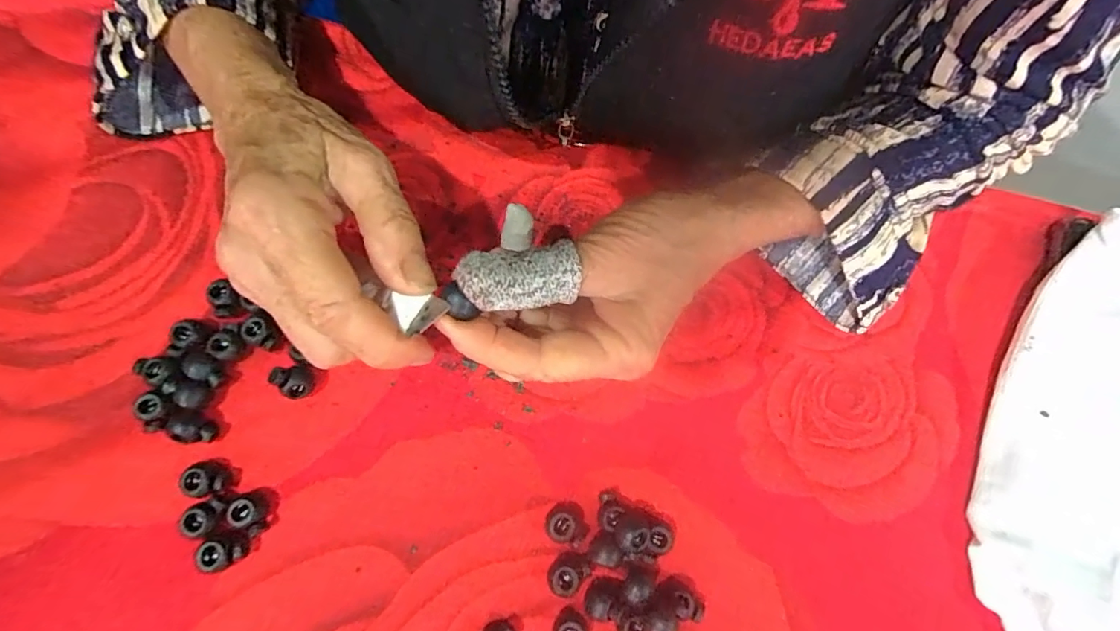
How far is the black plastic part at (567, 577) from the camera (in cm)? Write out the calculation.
Opposite edges: (567, 551), (567, 597)
Actual size ≈ 2.1 cm
Apparent size = 597 - 551 = 46 px
Focal length ≈ 490 px
Distance from the camera = focal length · actual size / apparent size = 490 · 2.1 / 46 = 22.4 cm
